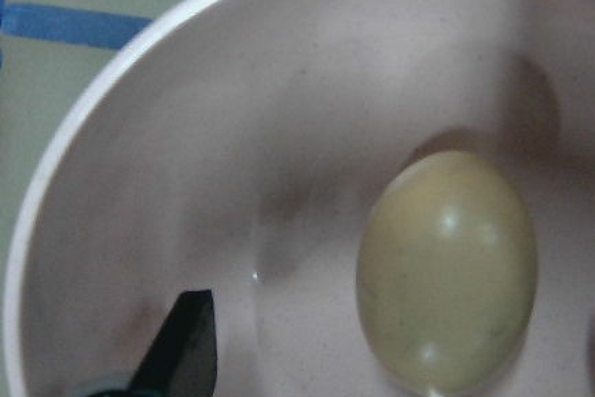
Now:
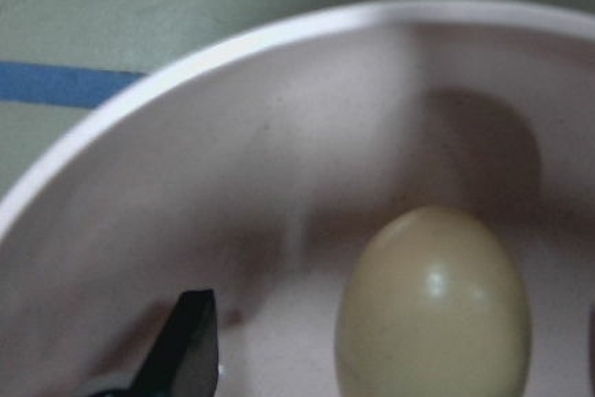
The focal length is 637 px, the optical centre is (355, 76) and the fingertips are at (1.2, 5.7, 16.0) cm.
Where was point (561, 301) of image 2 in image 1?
[569, 252]
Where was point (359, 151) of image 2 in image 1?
[388, 100]
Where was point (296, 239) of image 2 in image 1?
[326, 186]
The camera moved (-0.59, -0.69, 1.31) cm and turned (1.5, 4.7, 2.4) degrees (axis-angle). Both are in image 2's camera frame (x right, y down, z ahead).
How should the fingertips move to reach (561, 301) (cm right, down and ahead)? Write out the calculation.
In image 1: (569, 252)
Lens distortion: small
With the camera's turn undone = (569, 252) rotated by (-1.5, -4.7, -2.4) degrees = (521, 258)
Disparity in y = 258 - 301 = -43 px
Pixels from centre = 258 - 76 = 182 px
Depth = (focal length × move down - pixels from centre × move ahead) / disparity = (637 × (-0.69) - 182 × 1.31) / (-43) = (-439.53 - 238.42) / (-43) = -677.95 / (-43) = 15.8 cm
Right of the camera = (x - centre x) × depth / focal length = (561 - 355) × 15.8 / 637 = 5.1 cm
Down from the camera = (y - centre y) × depth / focal length = (301 - 76) × 15.8 / 637 = 5.6 cm
Offset = (right, down, depth) - fingertips = (5.1, 5.6, 15.8) - (1.2, 5.7, 16.0) = (3.9, -0.1, -0.2) cm
Between the fingers? maybe
